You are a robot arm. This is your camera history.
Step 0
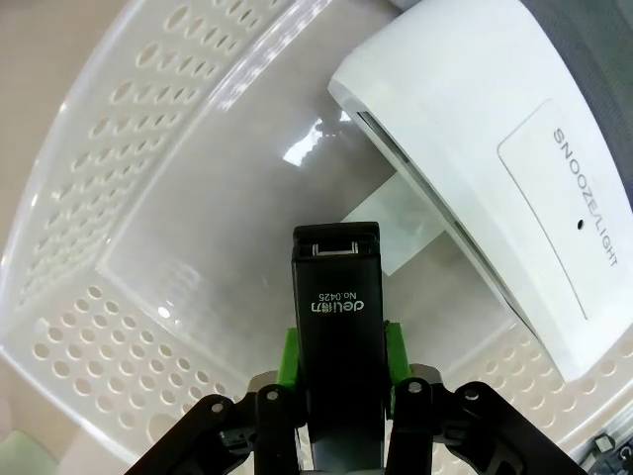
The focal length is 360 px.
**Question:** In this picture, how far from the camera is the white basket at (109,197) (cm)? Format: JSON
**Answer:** {"answer_cm": 13.5}

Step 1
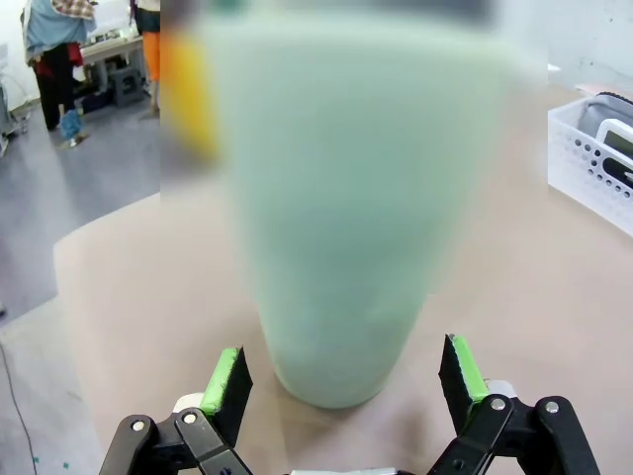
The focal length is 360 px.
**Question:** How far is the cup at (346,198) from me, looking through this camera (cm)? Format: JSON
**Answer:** {"answer_cm": 8.0}

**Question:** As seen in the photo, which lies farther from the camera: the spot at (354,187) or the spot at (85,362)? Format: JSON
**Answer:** {"answer": "spot at (85,362)"}

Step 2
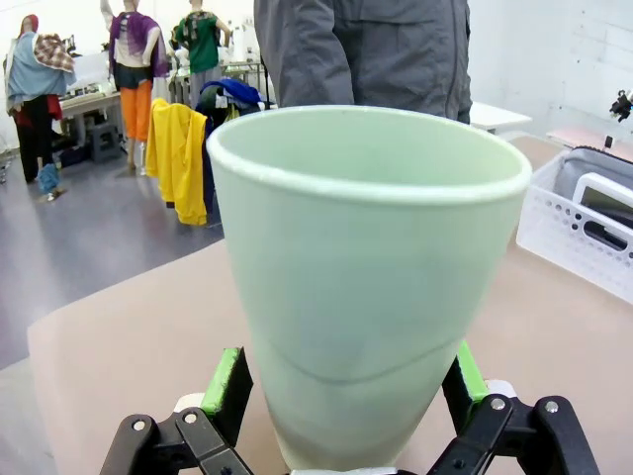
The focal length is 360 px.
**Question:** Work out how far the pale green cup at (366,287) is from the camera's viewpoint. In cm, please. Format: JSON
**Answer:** {"answer_cm": 6.5}

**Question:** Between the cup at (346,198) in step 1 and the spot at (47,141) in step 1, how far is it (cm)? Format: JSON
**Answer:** {"answer_cm": 367.0}

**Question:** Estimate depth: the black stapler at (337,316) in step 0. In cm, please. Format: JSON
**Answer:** {"answer_cm": 11.2}

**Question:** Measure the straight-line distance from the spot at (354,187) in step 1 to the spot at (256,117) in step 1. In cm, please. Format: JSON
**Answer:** {"answer_cm": 2.6}

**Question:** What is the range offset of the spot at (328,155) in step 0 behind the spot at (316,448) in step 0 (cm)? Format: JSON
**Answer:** {"answer_cm": 3.4}

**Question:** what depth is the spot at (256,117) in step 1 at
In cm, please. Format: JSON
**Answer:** {"answer_cm": 7.2}

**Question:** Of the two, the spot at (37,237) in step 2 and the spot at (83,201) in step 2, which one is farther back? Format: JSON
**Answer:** {"answer": "spot at (83,201) in step 2"}

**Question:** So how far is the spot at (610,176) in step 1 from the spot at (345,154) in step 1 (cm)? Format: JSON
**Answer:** {"answer_cm": 35.4}

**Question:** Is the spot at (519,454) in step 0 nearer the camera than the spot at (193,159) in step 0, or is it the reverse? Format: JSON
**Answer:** {"answer": "spot at (519,454) in step 0"}

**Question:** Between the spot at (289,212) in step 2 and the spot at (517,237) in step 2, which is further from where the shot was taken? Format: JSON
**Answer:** {"answer": "spot at (517,237) in step 2"}

